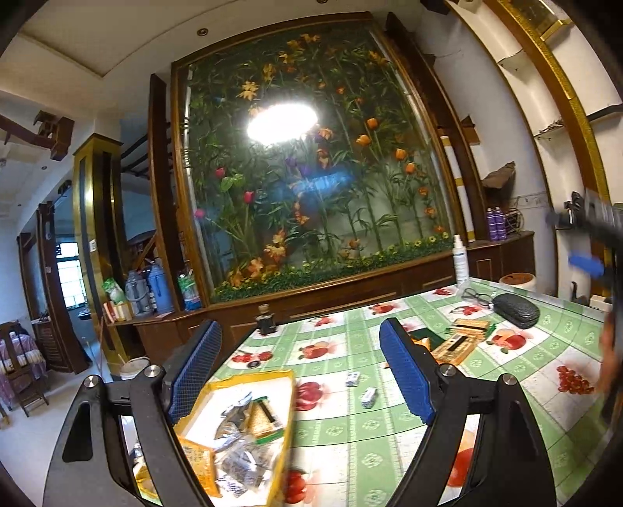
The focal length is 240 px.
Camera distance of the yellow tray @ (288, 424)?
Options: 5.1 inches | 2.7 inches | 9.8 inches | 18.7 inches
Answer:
9.8 inches
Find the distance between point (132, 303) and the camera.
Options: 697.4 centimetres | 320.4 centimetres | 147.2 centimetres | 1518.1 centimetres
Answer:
147.2 centimetres
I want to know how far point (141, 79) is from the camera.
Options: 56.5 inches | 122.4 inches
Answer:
56.5 inches
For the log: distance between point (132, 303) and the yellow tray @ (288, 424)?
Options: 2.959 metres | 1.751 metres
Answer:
1.751 metres
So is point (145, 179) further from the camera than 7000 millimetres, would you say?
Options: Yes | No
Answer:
No
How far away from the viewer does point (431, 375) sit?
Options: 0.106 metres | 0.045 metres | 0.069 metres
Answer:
0.069 metres
